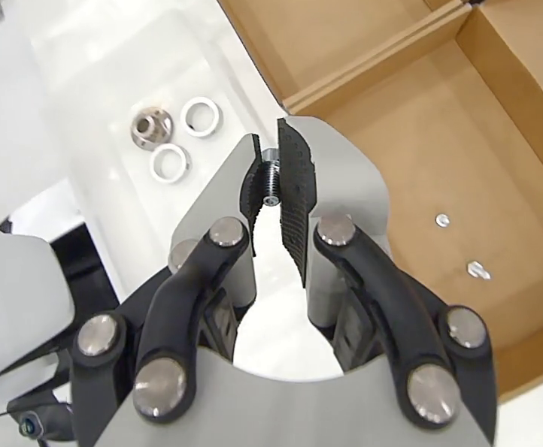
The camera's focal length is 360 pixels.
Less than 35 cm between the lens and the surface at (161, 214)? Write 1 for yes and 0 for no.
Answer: 0
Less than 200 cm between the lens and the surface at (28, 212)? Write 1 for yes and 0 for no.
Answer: 1
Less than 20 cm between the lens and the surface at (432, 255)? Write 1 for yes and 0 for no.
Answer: 0
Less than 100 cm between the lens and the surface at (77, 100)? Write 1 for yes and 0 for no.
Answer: 1
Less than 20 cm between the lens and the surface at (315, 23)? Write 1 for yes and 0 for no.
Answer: 0
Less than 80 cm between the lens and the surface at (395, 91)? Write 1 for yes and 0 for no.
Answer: 1
